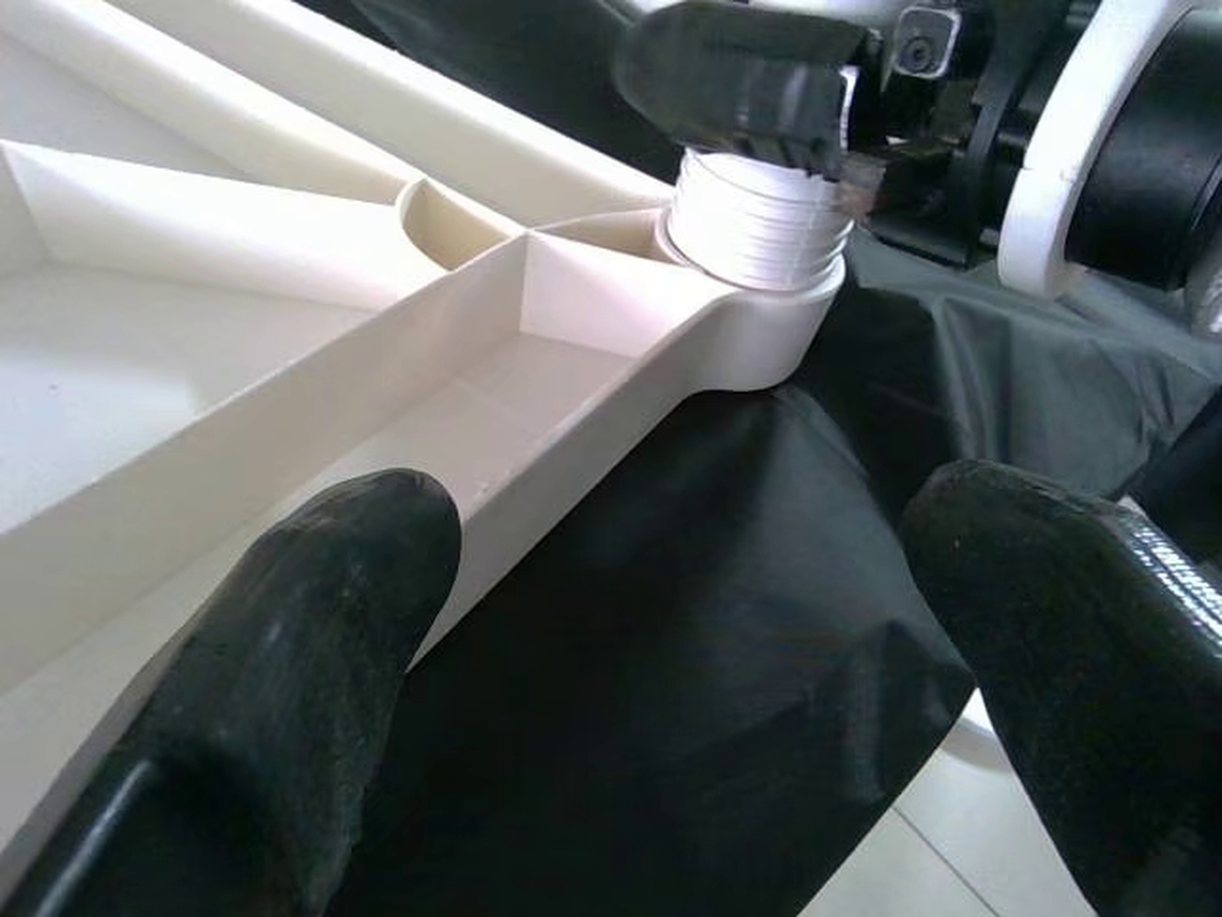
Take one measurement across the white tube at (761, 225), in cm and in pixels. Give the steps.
True size ≈ 4.3 cm
Opposite edges: (675, 200), (842, 249)
Size in pixels = √((842 − 675)² + (249 − 200)²) = 174 px
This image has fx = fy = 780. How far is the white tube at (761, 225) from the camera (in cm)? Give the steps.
Distance = focal length × true size ÷ size in pixels = 780 × 4.3 ÷ 174 = 19.3 cm
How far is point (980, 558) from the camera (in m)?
0.084
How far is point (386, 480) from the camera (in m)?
0.090
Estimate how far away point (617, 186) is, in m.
0.224
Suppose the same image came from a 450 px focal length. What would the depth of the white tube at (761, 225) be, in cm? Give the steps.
Distance = focal length × true size ÷ size in pixels = 450 × 4.3 ÷ 174 = 11.1 cm
